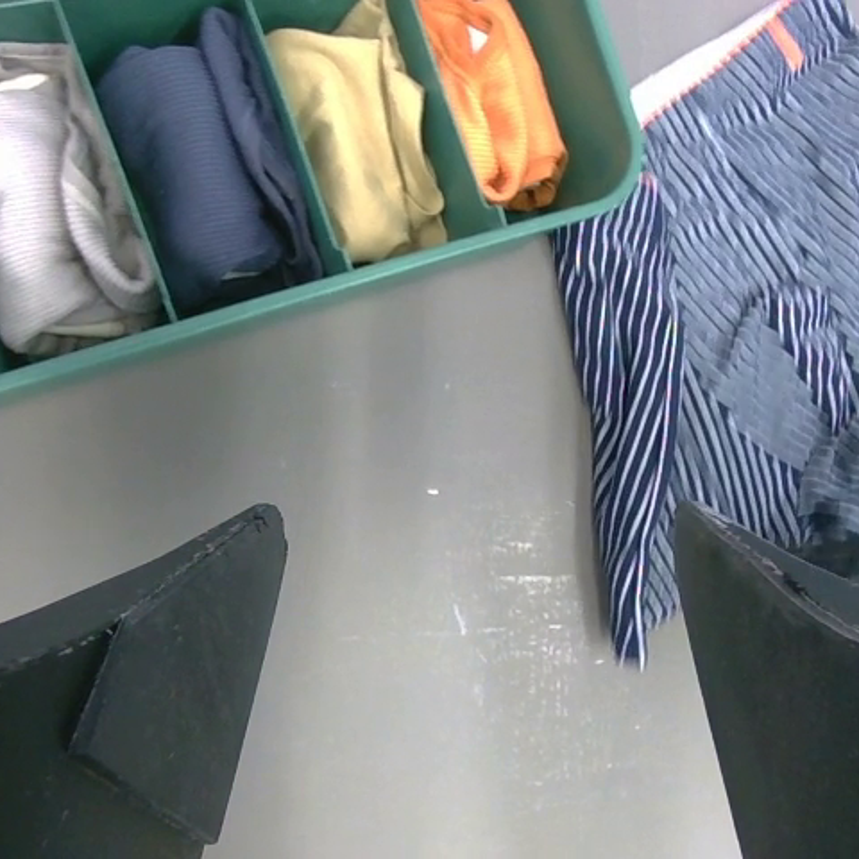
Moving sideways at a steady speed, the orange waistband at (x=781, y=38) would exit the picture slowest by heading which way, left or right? left
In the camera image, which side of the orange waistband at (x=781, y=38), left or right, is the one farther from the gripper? right
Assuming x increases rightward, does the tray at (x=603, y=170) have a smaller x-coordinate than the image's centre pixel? no
